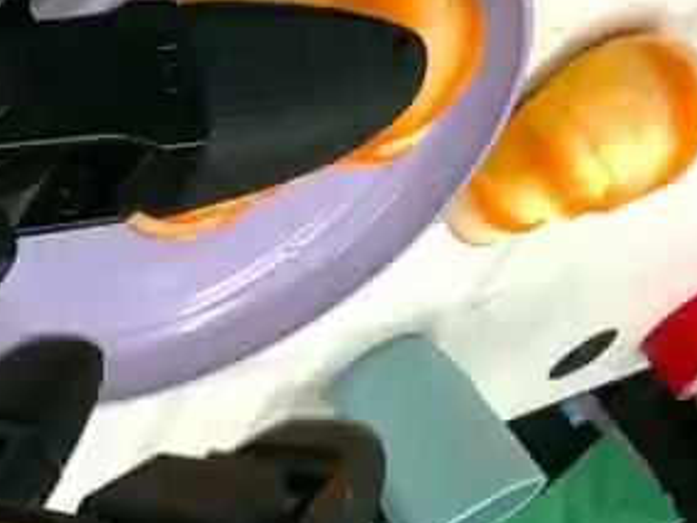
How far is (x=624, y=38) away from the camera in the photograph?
0.385 meters

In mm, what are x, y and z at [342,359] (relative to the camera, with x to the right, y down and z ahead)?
(-4, 50, 491)

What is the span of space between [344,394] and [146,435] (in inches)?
4.44

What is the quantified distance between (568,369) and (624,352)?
7.1 cm

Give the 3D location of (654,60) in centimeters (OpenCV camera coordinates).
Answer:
(10.7, -7.1, 37.2)

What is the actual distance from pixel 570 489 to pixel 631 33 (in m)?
0.816

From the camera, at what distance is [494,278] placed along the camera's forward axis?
0.511m

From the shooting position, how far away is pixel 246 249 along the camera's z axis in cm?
34.4

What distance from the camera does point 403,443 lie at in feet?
1.573

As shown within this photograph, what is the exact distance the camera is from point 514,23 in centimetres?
28.9

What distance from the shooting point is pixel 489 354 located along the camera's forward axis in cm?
60.8

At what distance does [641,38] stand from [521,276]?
0.175m

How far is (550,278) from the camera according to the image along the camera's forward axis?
0.557 meters

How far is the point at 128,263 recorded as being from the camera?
1.027 feet

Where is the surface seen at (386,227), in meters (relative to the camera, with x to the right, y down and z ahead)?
(0.013, -0.012, 0.358)

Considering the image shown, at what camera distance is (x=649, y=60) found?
0.372m

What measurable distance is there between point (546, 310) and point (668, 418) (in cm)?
104.9

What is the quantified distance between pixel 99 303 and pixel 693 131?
22.8cm
